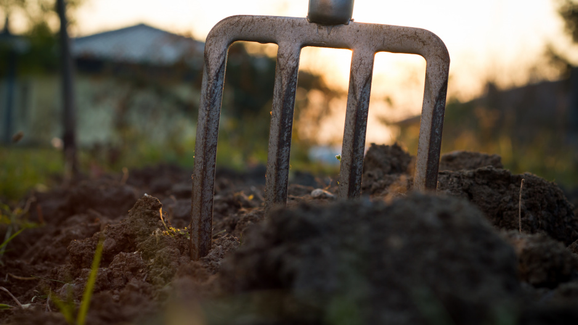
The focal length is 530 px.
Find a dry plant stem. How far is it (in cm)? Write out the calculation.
Pixel: (520, 206)
Opposite edges: (520, 233), (522, 178)
Size in pixels = sqrt((522 - 520)**2 + (233 - 178)**2) = 55 px
Actual size ~ 5.0 cm
Distance = focal length * actual size / size in pixels = 530 * 5.0 / 55 = 48.2 cm
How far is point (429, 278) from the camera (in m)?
0.316
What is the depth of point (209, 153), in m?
0.492
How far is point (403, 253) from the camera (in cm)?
32.4
